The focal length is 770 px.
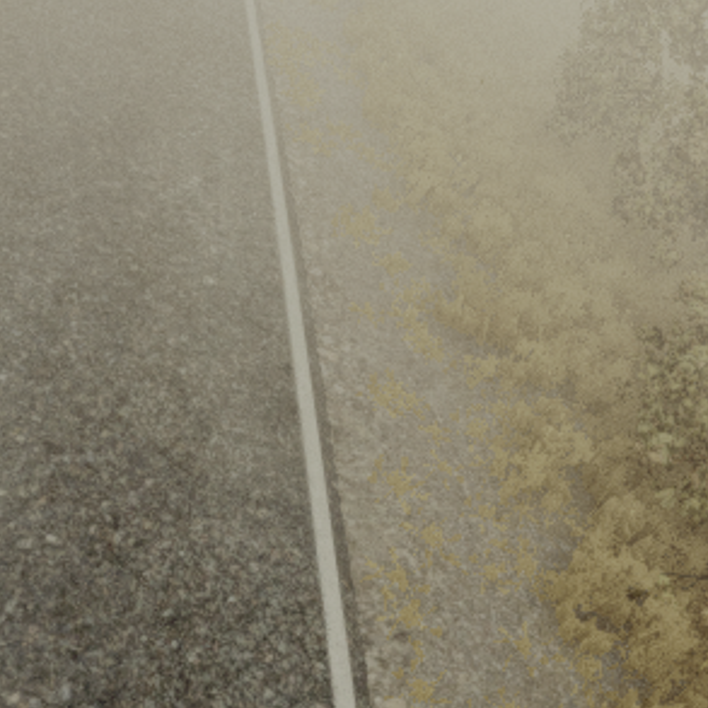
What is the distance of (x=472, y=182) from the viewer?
12.4 metres

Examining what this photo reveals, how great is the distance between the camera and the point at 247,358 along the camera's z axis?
7850 millimetres

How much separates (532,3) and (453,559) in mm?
18071

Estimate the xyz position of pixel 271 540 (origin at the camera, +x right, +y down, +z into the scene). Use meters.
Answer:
(-0.67, 1.56, 6.28)

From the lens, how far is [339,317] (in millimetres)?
9150

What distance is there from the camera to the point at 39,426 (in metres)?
6.34

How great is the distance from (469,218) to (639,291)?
2745 millimetres

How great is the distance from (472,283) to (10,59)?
626 centimetres

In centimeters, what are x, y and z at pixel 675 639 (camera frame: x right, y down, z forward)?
(282, 249, 630)

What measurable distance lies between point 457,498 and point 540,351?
250cm

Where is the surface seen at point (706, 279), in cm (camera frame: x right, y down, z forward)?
(421, -84, 922)

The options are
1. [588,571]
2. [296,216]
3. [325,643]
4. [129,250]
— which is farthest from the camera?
[296,216]

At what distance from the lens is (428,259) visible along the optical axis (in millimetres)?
10812

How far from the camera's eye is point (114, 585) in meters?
5.48

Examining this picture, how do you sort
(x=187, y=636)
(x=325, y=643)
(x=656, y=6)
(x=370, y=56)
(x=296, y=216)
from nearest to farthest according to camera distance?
(x=187, y=636) < (x=325, y=643) < (x=296, y=216) < (x=656, y=6) < (x=370, y=56)

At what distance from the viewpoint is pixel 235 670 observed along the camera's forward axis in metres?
5.29

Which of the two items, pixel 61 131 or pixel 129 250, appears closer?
pixel 129 250

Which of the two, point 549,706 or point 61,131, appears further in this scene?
point 61,131

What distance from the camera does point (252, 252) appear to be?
9.25m

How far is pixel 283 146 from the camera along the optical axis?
11660 millimetres

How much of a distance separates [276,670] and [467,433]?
3.75 m

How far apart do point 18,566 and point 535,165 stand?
11.2 meters

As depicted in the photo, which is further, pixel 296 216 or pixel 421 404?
pixel 296 216
